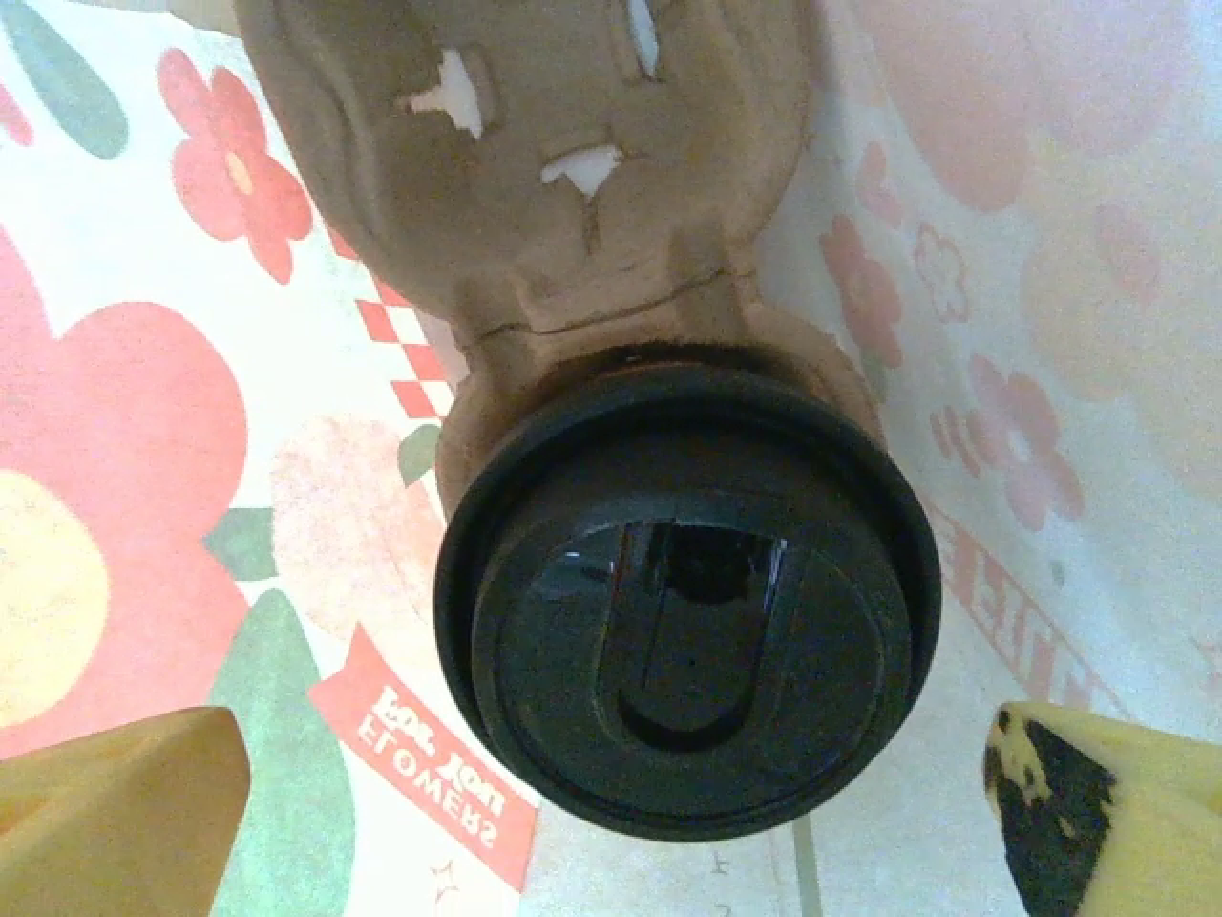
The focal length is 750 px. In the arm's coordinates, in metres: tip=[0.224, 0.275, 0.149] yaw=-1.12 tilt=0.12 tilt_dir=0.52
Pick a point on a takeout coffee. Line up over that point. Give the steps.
Takeout coffee: pixel (690, 600)
Where the gripper would land: (614, 623)
Offset right in the picture ≈ 0.011 m
Offset up in the picture ≈ 0.005 m
Picture right, in the arm's axes = (cos(yaw), sin(yaw)) = (cos(-1.12), sin(-1.12)) = (0.436, -0.900)
Picture up, in the arm's axes = (-sin(yaw), cos(yaw)) = (0.900, 0.436)
Move = offset right × picture right + offset up × picture up = 0.011 × (0.436, -0.900) + 0.005 × (0.900, 0.436) = (0.009, -0.008) m
New position = tip + move = (0.224, 0.275) + (0.009, -0.008) = (0.233, 0.267) m
Length of the move = √(0.009² + (-0.008)²) = 0.012 m
Lined up already (within 0.02 m)? 0.012 < 0.02, so yes
